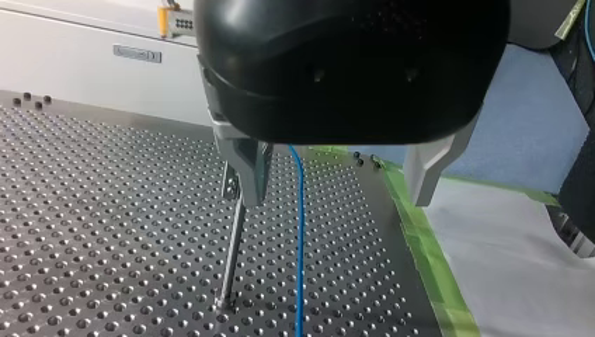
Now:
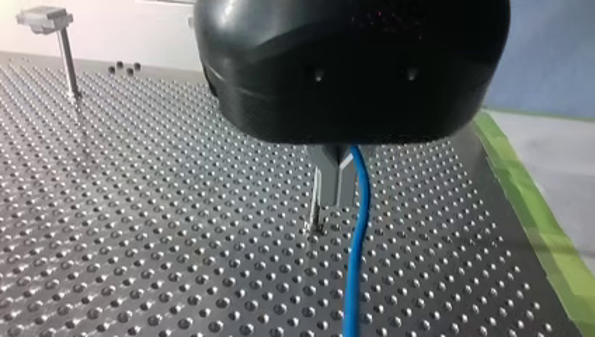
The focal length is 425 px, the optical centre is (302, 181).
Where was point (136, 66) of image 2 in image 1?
[46, 100]
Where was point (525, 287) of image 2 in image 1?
out of view
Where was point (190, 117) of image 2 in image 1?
[101, 164]
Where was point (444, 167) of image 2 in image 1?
[360, 233]
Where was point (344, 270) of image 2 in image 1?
out of view
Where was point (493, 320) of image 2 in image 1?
out of view
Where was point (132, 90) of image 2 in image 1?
[38, 128]
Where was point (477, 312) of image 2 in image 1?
out of view
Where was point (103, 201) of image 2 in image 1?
out of view
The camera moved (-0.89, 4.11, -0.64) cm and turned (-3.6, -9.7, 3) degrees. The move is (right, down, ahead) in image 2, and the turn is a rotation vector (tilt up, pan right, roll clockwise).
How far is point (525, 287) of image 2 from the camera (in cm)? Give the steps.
Match in image 1: out of view, so can't triangulate
Estimated depth ≈ 34.2 cm
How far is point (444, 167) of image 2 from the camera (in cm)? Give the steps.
Match in image 1: (360, 233)
Lens distortion: small
Without the rotation = (360, 233) rotated by (3.6, 9.7, -3) degrees = (437, 202)
Disparity in y = 202 - 167 = 35 px
Pixels from centre = 202 - 181 = 21 px
Depth = (focal length * move down - pixels from centre * move ahead) / disparity = (425 * 4.11 - 21 * (-0.64)) / 35 = (1746.75 - (-13.44)) / 35 = 1760.19 / 35 = 50.3 cm
